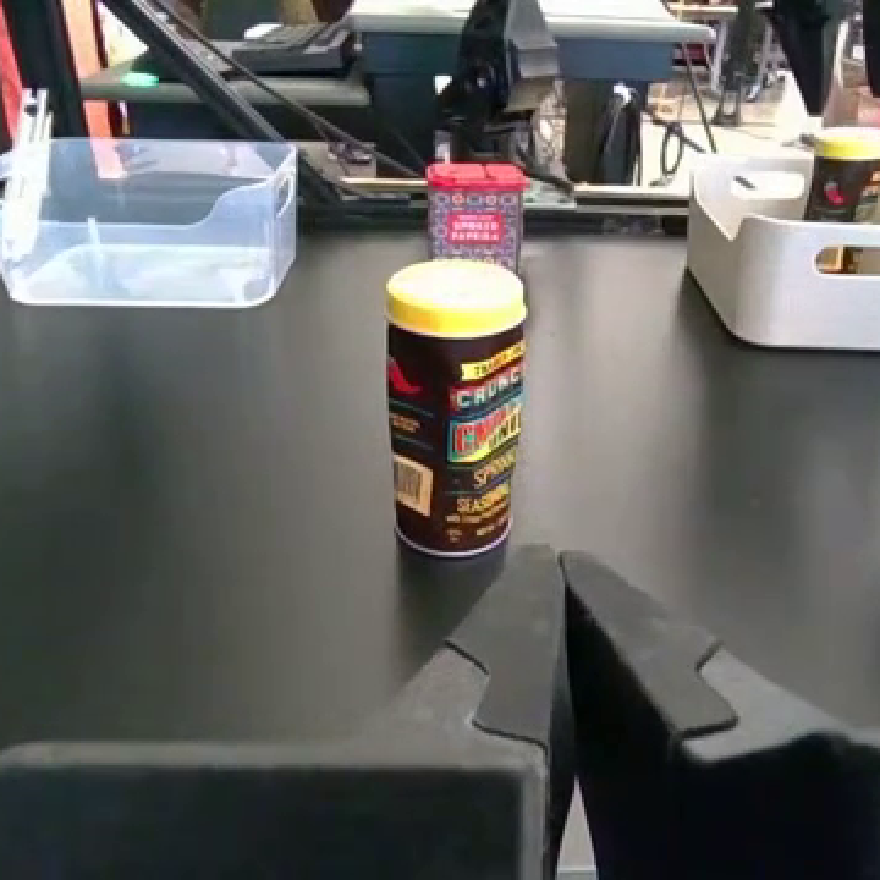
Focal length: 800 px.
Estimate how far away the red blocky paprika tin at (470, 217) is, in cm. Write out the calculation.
Actual size ≈ 6.4 cm
Endpoints: (431, 217), (521, 217)
Size in the image = 521 − 431 = 90 px
Distance from the camera = focal length × actual size ÷ size in the image = 800 × 6.4 ÷ 90 = 56.9 cm
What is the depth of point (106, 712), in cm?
25.7
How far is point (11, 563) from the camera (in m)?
0.318
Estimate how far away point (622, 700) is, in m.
0.072
